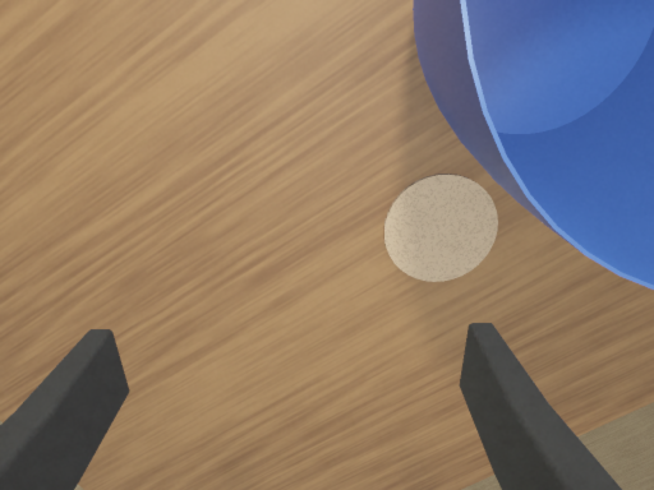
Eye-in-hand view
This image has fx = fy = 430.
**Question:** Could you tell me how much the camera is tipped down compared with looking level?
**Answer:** 68 degrees

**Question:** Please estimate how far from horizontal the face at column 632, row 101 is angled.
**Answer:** 75 degrees

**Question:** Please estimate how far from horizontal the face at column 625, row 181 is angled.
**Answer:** 80 degrees

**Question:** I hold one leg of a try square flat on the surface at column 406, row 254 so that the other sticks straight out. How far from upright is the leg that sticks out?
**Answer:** 0 degrees

